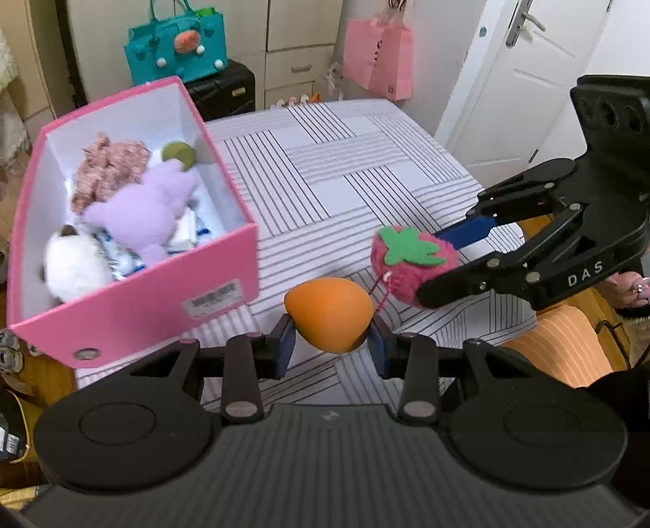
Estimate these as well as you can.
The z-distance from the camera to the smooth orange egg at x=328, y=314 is 14.1 cm.
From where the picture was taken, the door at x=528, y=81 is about 87.3 cm away.
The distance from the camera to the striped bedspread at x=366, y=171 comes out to 41.2 cm.
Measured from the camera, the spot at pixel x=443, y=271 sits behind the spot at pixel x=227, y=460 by 13.9 cm.
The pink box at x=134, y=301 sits 17.2 cm from the camera.
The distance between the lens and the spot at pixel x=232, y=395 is 6.8 cm.
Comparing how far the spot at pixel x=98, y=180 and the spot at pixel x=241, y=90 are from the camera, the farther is the spot at pixel x=241, y=90.
